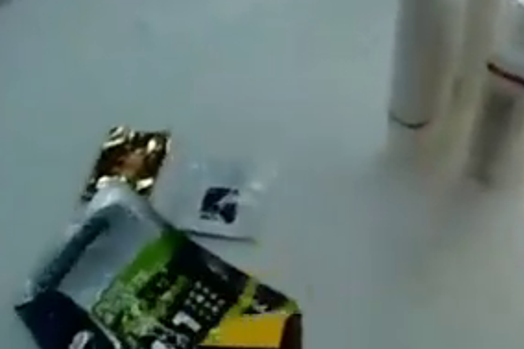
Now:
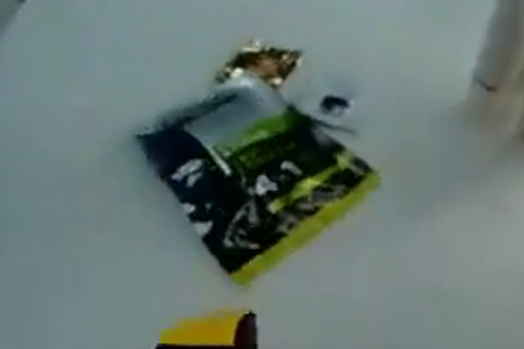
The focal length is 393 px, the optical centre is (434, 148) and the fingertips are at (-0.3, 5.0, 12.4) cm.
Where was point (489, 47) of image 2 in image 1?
[404, 70]
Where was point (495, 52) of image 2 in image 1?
[413, 77]
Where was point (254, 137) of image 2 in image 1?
[135, 283]
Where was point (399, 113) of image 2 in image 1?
[308, 188]
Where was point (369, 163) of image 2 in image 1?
[279, 289]
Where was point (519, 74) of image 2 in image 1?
[452, 90]
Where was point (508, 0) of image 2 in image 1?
out of view
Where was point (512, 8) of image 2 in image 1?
[423, 9]
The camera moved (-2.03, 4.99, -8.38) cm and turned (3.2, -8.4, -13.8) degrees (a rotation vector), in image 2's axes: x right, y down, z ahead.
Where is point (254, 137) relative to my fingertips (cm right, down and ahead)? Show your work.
Match in image 1: (135, 283)
Lens distortion: too large to triangulate
Depth by eye ≈ 25.2 cm
Right of the camera ≈ -12.5 cm
Down from the camera ≈ -0.7 cm
From the fingertips = (right, down, depth) - fingertips = (-12.5, -0.7, 25.2) - (-0.3, 5.0, 12.4) = (-12.2, -5.7, 12.8) cm
Between the fingers? no
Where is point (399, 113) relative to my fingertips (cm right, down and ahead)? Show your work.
Match in image 1: (308, 188)
Lens distortion: small
With the camera's turn undone = (308, 188) rotated by (-3.2, 8.4, 13.8) degrees = (360, 185)
Parallax in y = 185 - 113 = 72 px
Pixels from centre = 185 - 148 = 37 px
Depth = (focal length × move down - pixels from centre × move ahead) / parallax = (393 × 4.99 - 37 × (-8.38)) / 72 = (1961.07 - (-310.06)) / 72 = 2271.13 / 72 = 31.5 cm
Right of the camera = (x - centre x) × depth / focal length = (399 - 434) × 31.5 / 393 = -2.8 cm
Down from the camera = (y - centre y) × depth / focal length = (113 - 148) × 31.5 / 393 = -2.8 cm
From the fingertips = (right, down, depth) - fingertips = (-2.8, -2.8, 31.5) - (-0.3, 5.0, 12.4) = (-2.5, -7.8, 19.1) cm
Between the fingers? no
